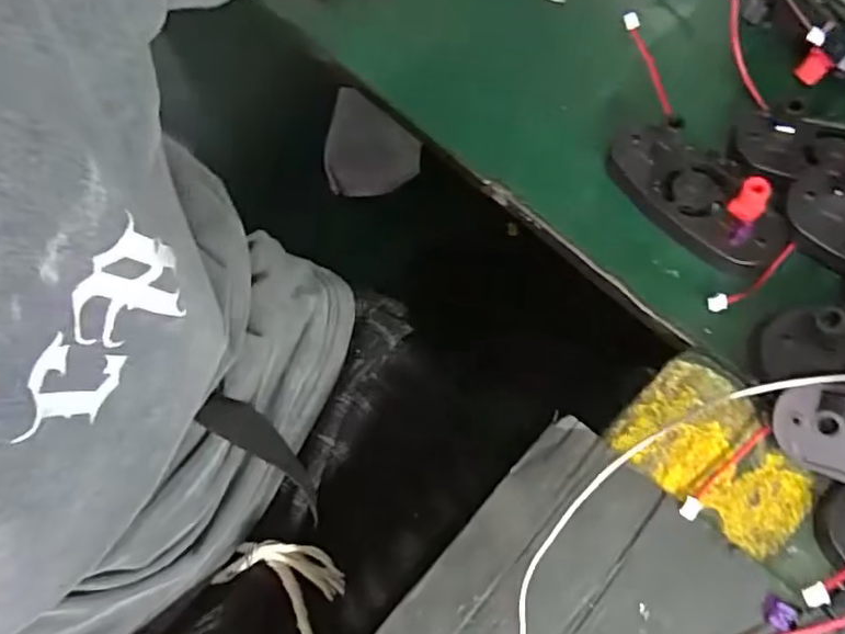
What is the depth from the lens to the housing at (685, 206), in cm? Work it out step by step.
Edges: (619, 134), (774, 259)
Real size parallel to the image plane ~ 11.6 cm
Apparent size = sqrt((774 - 619)**2 + (259 - 134)**2) = 199 px
Focal length ~ 660 px
Distance = focal length * real size / apparent size = 660 * 11.6 / 199 = 38.5 cm
